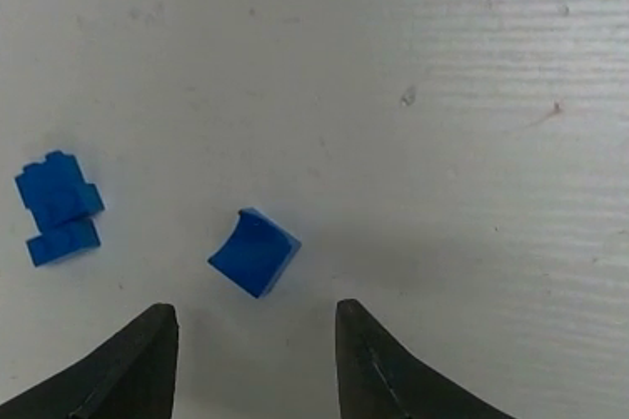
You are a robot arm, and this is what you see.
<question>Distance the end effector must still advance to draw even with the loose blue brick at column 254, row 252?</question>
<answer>2.0 cm</answer>
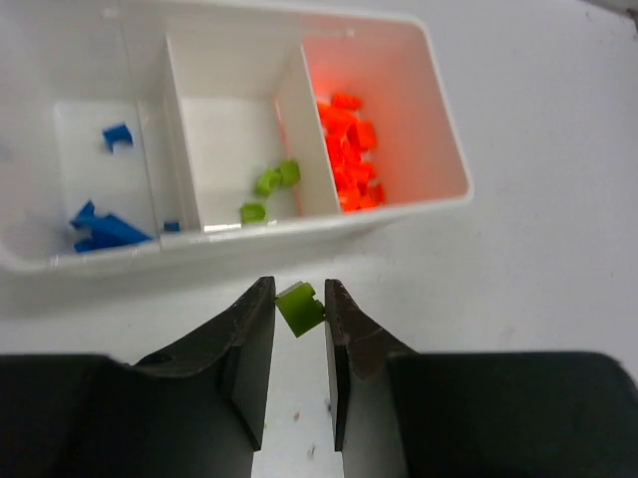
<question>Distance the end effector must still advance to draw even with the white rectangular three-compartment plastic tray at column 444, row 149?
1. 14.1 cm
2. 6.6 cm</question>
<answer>1.</answer>
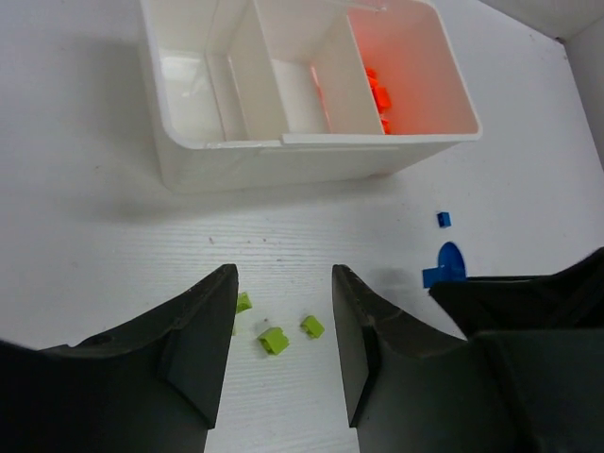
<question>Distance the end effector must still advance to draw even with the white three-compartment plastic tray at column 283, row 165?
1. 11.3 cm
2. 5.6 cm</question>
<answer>1.</answer>
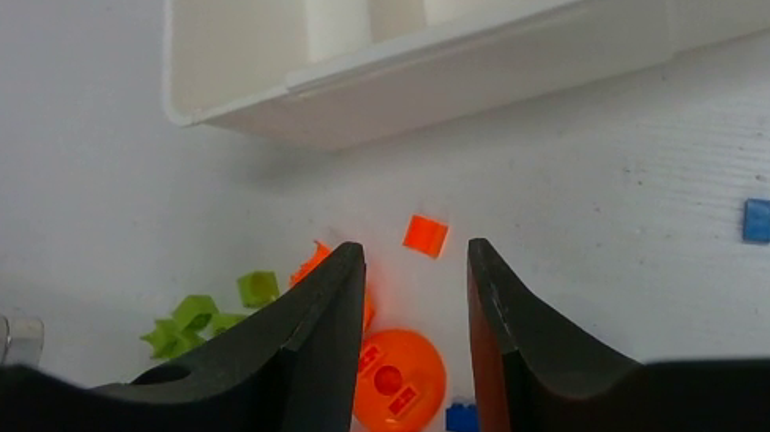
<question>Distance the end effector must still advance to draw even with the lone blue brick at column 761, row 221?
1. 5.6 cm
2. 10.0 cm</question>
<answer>1.</answer>
